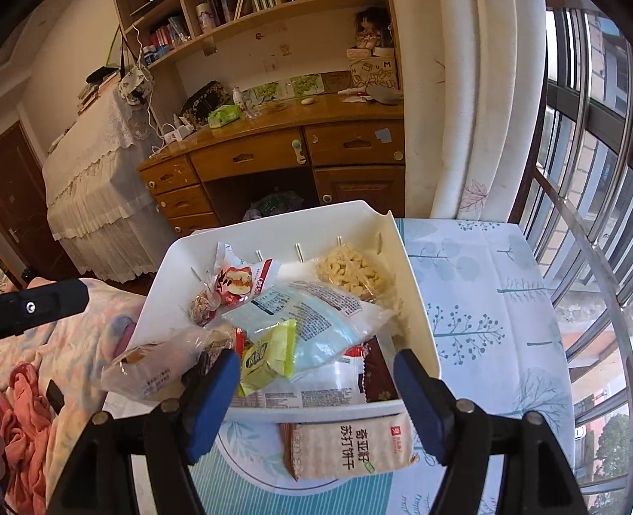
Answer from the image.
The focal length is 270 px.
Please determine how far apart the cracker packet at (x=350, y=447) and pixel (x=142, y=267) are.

About 171.0cm, straight-line.

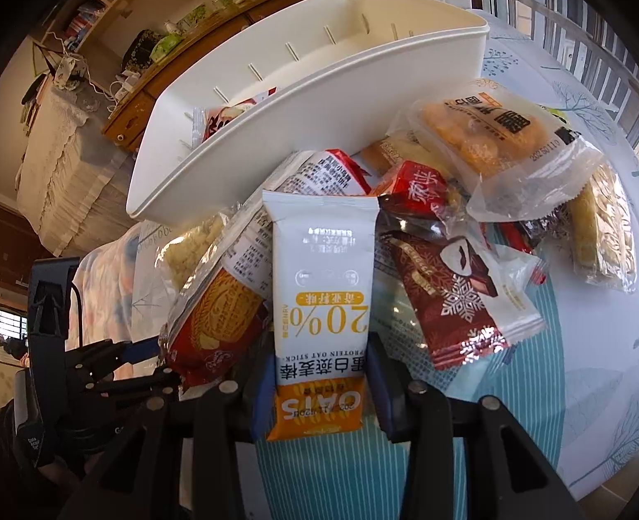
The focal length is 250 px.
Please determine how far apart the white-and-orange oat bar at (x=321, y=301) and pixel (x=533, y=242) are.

About 13.4cm, straight-line.

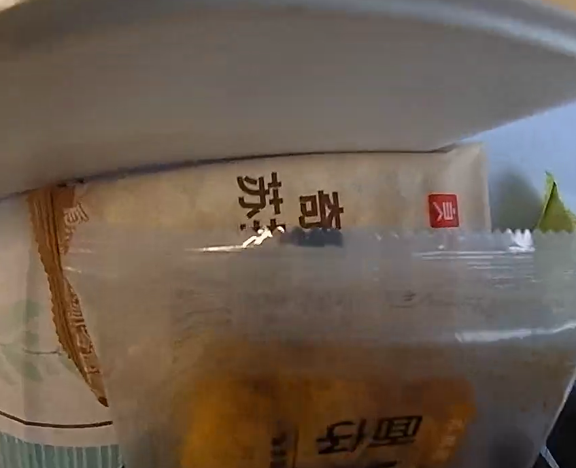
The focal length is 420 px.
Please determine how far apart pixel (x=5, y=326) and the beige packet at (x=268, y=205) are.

About 8.0cm, straight-line.

